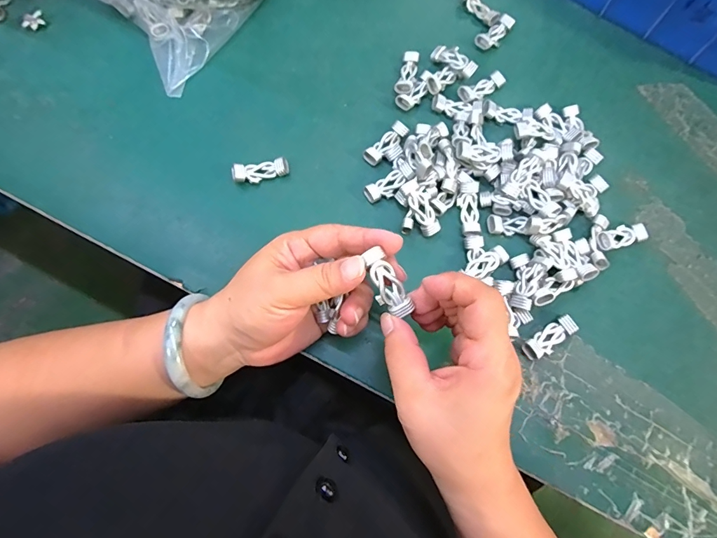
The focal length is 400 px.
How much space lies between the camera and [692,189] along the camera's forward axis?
12.90 inches

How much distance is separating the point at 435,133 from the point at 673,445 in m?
0.293

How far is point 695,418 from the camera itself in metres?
0.280

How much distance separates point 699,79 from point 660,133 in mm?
77

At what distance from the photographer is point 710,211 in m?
0.322

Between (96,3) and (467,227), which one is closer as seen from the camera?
(467,227)

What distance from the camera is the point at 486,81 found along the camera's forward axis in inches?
13.90

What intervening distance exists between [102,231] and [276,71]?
20.3 cm

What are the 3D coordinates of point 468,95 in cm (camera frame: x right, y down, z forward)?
(9.7, -15.3, 34.4)

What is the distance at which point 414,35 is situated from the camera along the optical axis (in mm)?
374

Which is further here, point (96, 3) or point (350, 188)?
point (96, 3)

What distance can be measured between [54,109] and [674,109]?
1.794 ft

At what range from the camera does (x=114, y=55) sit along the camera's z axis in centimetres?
36.8

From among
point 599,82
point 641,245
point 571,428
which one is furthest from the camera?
point 599,82

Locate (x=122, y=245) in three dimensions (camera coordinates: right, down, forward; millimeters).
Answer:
(-184, -18, 321)

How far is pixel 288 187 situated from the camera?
336 mm

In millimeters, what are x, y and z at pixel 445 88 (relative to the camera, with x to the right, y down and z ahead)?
(79, -164, 358)

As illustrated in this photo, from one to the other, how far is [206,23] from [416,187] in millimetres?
258

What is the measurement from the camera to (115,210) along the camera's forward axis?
1.076 feet

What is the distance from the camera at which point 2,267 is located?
105.5cm

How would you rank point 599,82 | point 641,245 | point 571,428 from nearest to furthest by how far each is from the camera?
1. point 571,428
2. point 641,245
3. point 599,82

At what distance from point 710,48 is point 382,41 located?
11.49 inches
